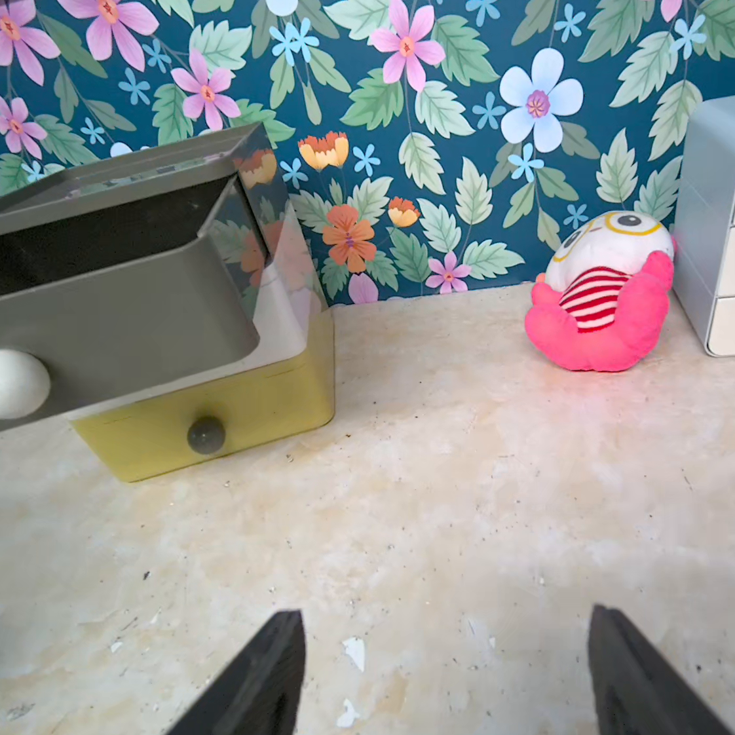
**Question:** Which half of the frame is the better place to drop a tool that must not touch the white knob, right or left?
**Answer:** right

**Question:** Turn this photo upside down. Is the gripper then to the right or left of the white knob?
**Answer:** left

